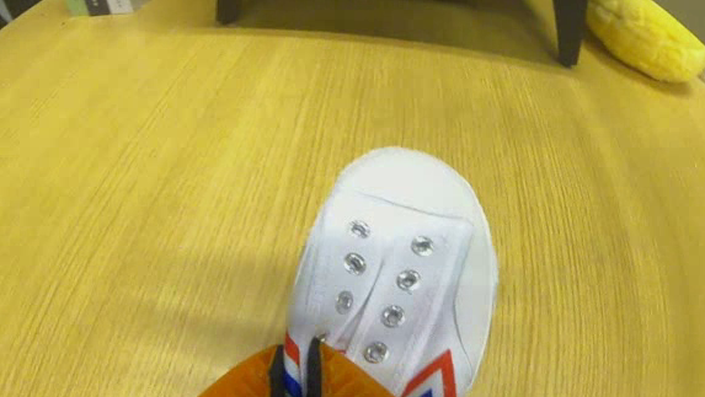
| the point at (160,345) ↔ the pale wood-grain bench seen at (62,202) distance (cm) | 12.3 |
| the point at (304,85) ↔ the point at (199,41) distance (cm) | 12.1 |
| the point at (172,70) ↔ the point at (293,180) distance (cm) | 15.8 |
